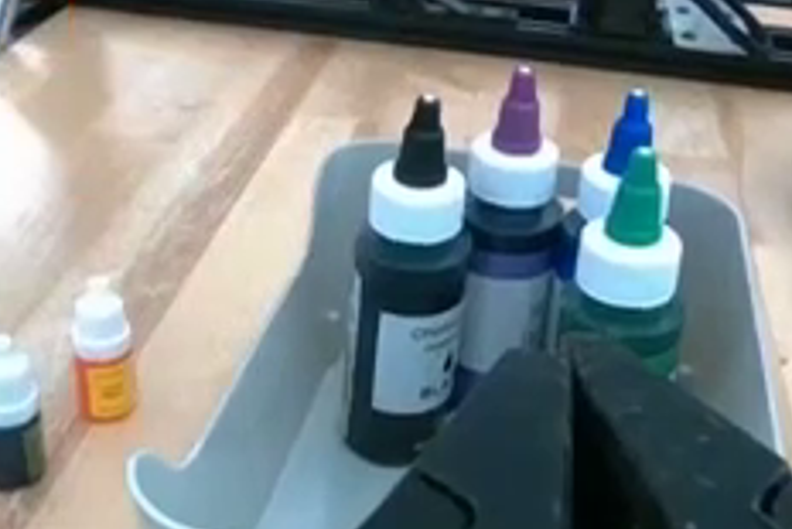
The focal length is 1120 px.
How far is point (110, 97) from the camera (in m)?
0.598
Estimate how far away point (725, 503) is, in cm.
6.9
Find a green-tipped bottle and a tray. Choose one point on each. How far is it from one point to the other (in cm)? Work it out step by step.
Green-tipped bottle: at (629, 312), depth: about 29.2 cm
Tray: at (264, 499), depth: about 32.7 cm
Gap in the image plane: about 11.8 cm
Depth gap = 32.7 - 29.2 = 3.5 cm
Straight-line distance = sqrt(gap in the image plane^2 + depth gap^2) = sqrt(11.8^2 + 3.5^2) = 12.3 cm
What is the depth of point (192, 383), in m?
0.385
